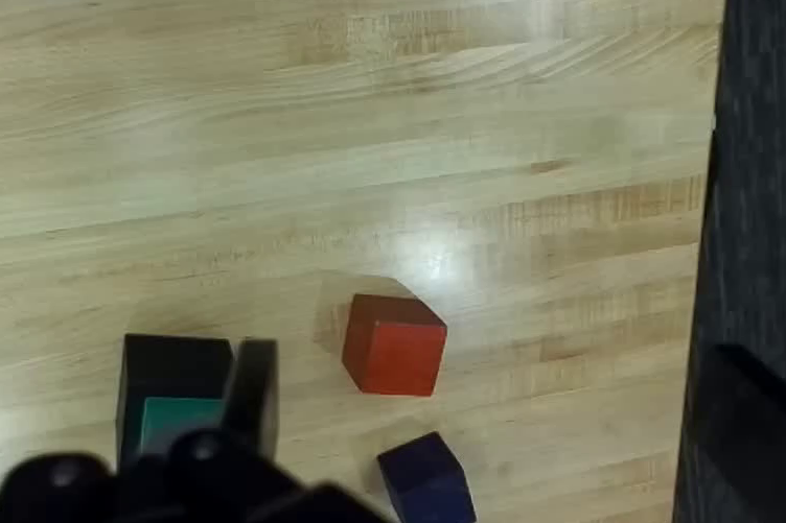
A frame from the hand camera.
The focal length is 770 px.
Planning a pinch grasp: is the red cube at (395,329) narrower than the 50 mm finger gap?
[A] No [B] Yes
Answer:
[A]
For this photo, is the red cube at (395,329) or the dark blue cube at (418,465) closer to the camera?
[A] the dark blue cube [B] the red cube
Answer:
[B]
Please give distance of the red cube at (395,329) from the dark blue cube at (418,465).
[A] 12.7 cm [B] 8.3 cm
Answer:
[A]
